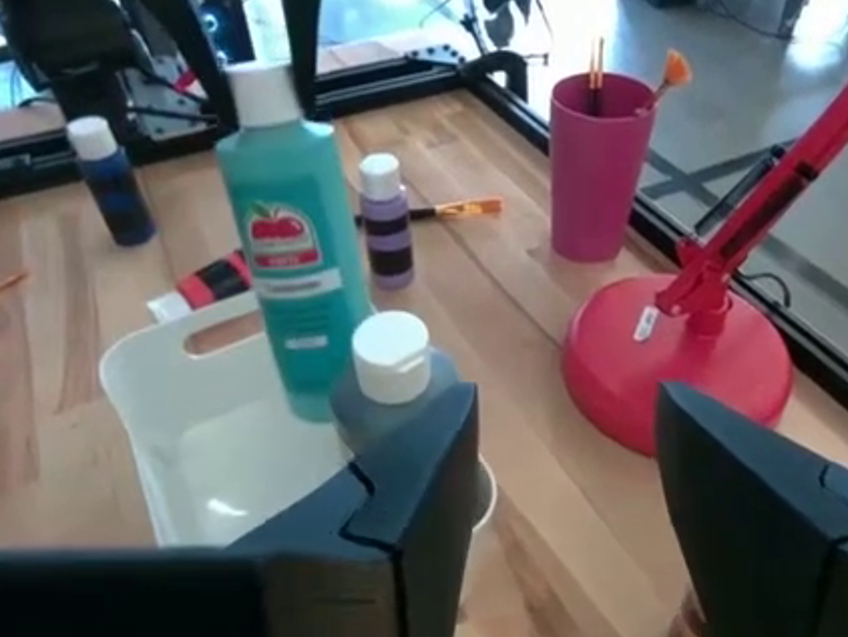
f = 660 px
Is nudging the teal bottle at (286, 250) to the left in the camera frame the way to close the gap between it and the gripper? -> no
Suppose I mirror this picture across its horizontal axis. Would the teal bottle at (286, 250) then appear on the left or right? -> left
